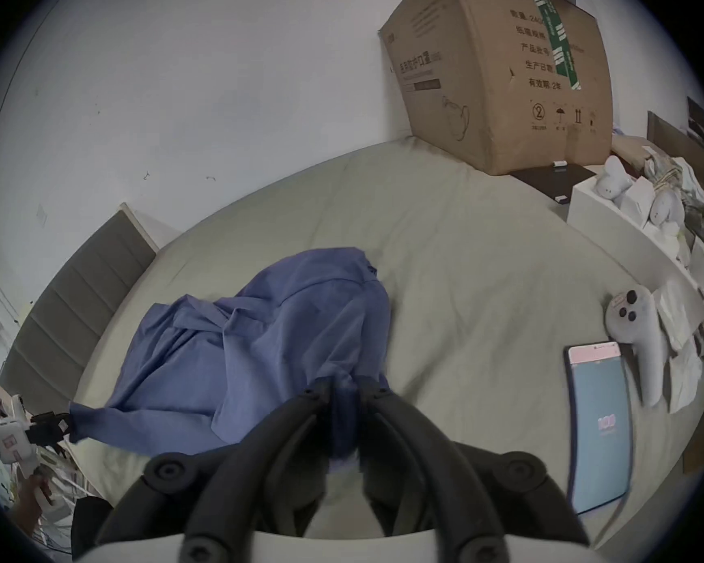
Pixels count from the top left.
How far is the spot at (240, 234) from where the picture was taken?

58.4 cm

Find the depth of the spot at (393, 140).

84.8 cm

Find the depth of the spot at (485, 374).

17.2 cm

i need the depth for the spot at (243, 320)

27.3 cm

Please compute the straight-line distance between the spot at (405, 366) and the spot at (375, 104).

98.5 cm

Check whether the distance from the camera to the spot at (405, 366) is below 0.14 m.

No

